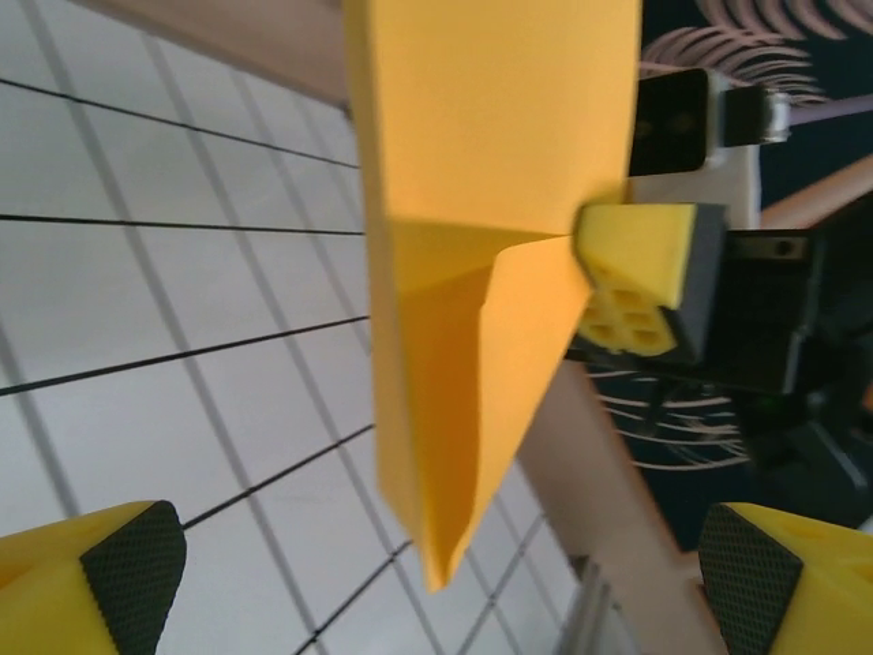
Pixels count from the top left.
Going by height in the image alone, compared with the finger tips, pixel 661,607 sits lower.
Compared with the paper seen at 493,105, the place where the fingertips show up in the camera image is lower.
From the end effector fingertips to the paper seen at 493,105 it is 4 inches.
